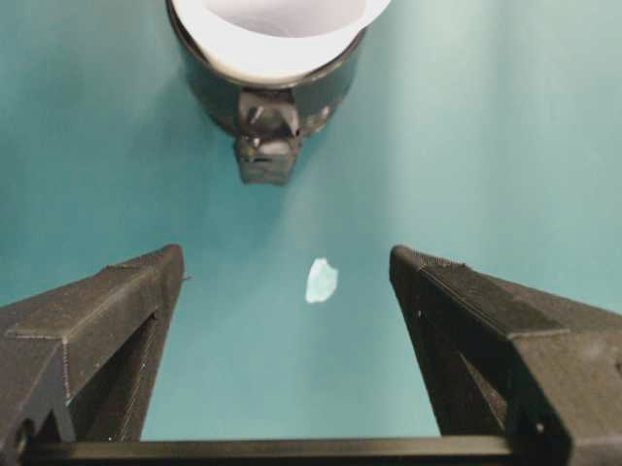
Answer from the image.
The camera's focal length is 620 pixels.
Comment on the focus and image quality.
Slightly soft and low-resolution
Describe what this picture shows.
Two dark gripper fingers reach over a teal surface with a small pale piece on it, and a dark, round, cup-like object with a white interior and a protruding part sits at the top.
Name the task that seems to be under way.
Possibly picking up a small pale scrap
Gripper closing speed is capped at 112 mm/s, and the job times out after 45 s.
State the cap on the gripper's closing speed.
112 mm/s
Need to know how much deeper the scrap at (321, 280) is than the spot at (267, 97). Measure in centimeters. Number only.
5.0
Say the depth of the surface at (446, 379). Measure in centimeters. Number only.
13.3
